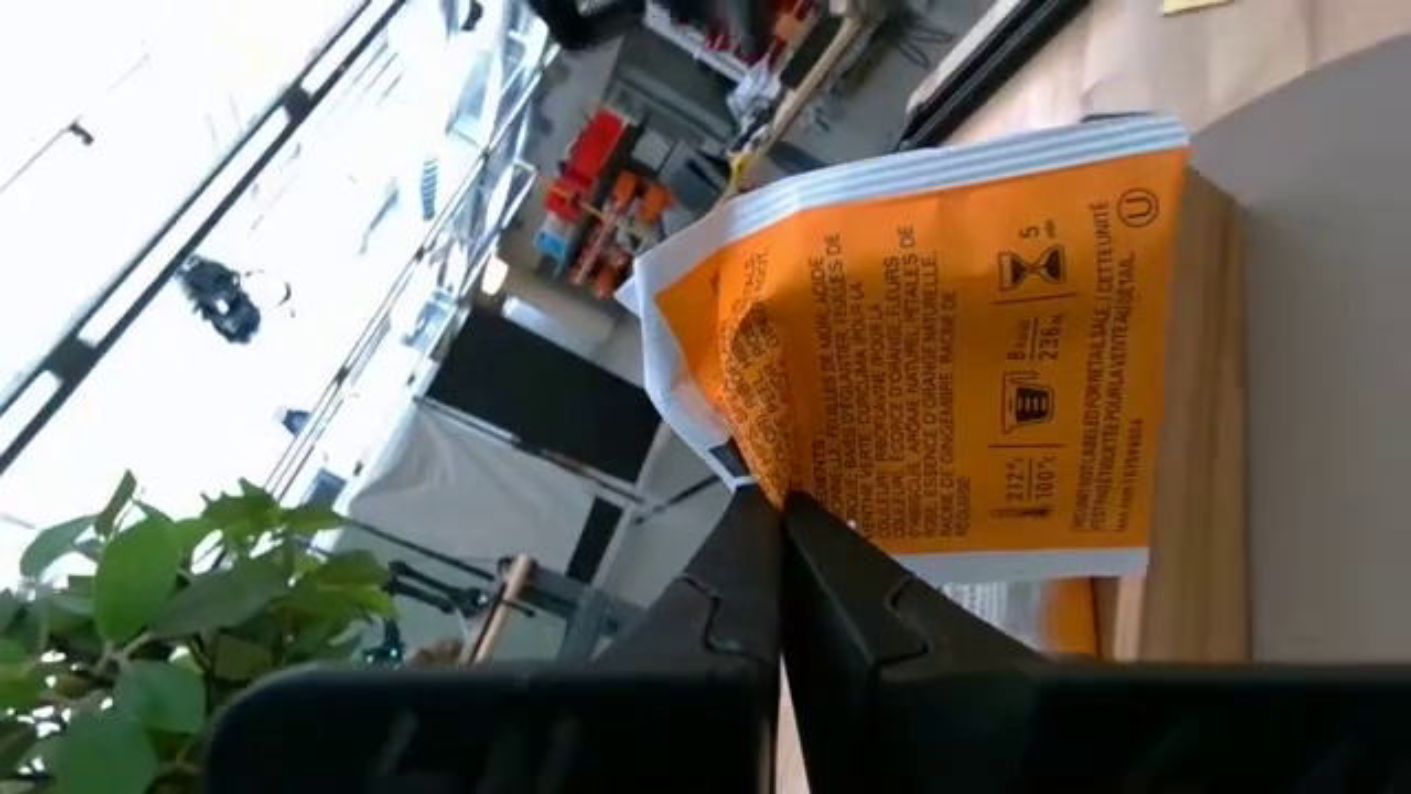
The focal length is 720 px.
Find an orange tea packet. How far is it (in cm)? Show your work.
Position in the image: (949, 309)
Edge pixels: (645, 374), (1167, 342)
Size in pixels = sqrt((1167 - 645)^2 + (374 - 342)^2) = 523 px
Real size ≈ 6.9 cm
Distance from the camera = focal length * real size / size in pixels = 720 * 6.9 / 523 = 9.5 cm
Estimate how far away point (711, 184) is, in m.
2.734
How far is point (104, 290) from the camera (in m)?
2.221
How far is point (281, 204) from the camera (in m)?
4.111
